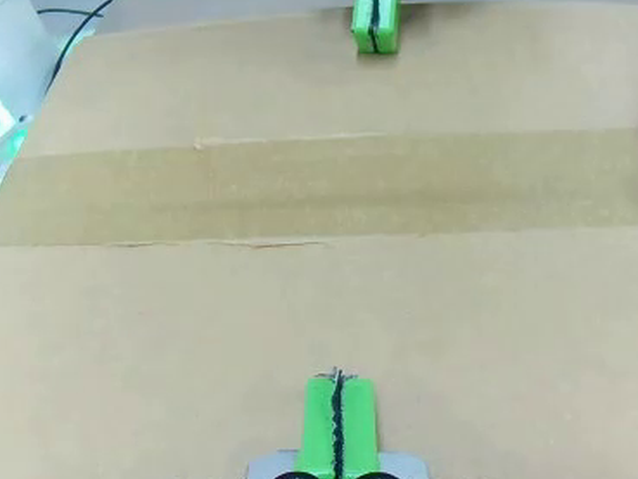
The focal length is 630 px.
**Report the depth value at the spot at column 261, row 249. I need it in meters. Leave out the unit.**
0.200

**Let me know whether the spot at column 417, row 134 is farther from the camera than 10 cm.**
yes

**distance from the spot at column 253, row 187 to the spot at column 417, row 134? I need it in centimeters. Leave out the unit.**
6.3

